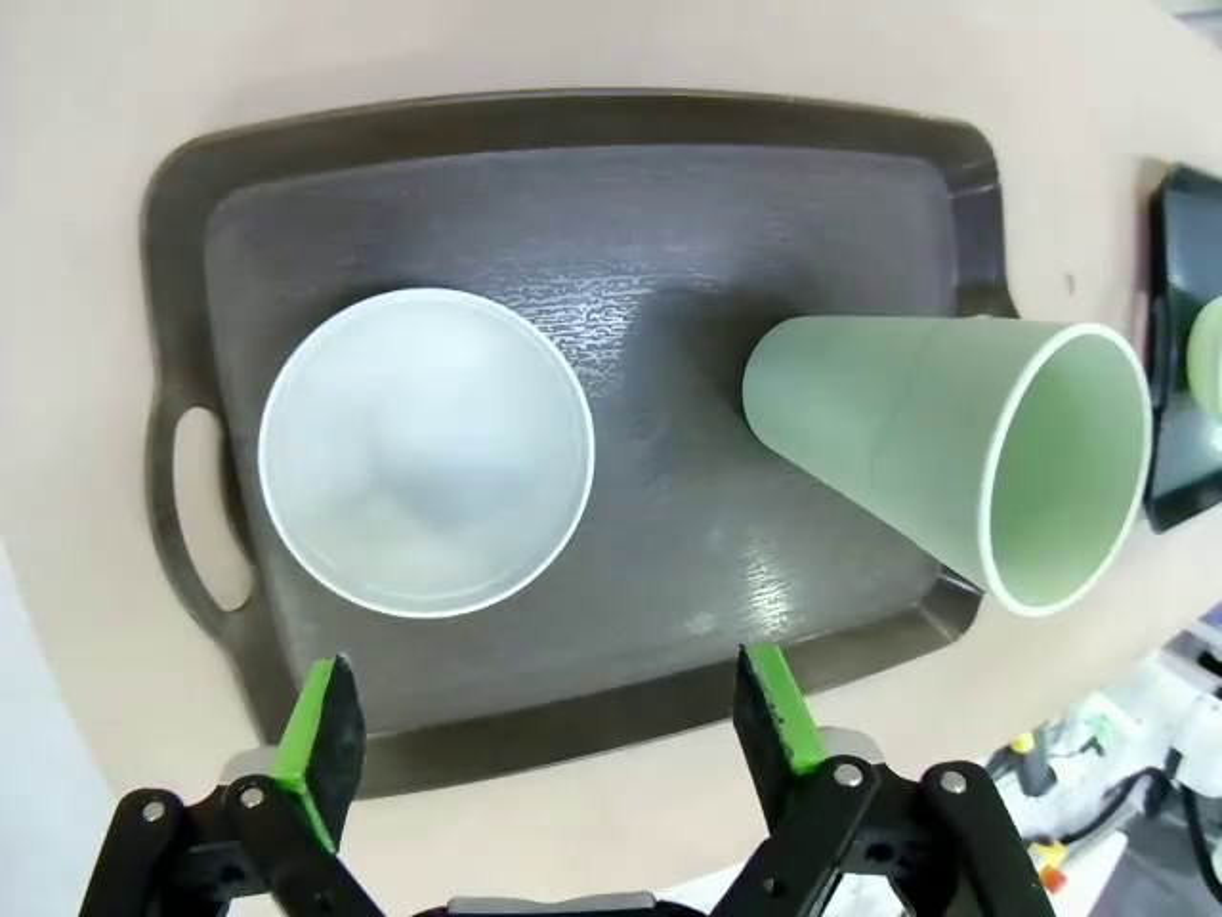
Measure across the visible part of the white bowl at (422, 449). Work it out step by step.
True size ≈ 11.8 cm
Opposite edges: (308, 336), (542, 570)
Apparent size = √((542 - 308)² + (570 - 336)²) = 331 px
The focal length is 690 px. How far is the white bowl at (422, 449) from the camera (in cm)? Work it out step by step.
Depth = focal length · true size / apparent size = 690 · 11.8 / 331 = 24.6 cm
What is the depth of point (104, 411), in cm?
24.0
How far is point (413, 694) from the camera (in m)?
0.307
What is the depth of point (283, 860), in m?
0.079
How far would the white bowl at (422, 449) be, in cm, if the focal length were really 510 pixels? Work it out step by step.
Depth = focal length · true size / apparent size = 510 · 11.8 / 331 = 18.2 cm
